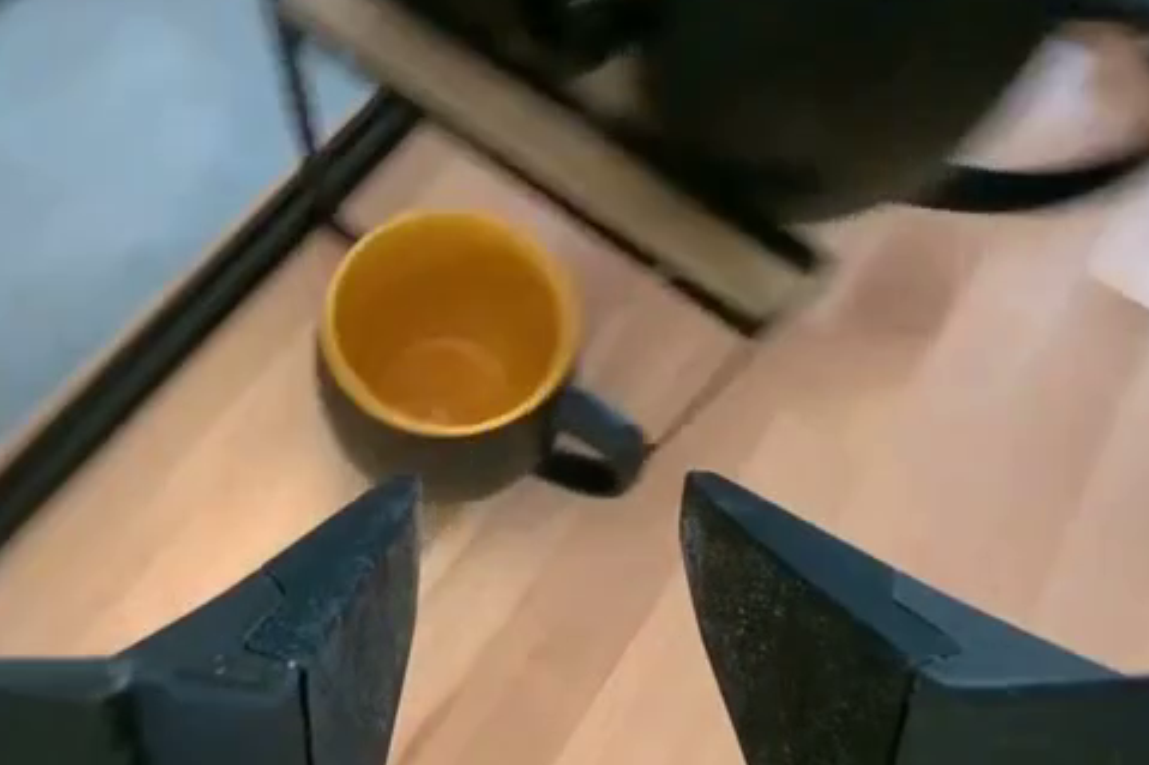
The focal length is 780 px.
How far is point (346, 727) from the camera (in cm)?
7.0
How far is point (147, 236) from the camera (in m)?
1.318
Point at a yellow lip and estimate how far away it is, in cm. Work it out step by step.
Pixel: (435, 221)
Edge pixels: (324, 313), (577, 336)
Size in pixels = √((577 − 324)² + (336 − 313)²) = 254 px
True size ≈ 8.7 cm
Depth = focal length × true size / size in pixels = 780 × 8.7 / 254 = 26.7 cm
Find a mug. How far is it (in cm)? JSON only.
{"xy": [456, 404], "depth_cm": 34.0}
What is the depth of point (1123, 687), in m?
0.041
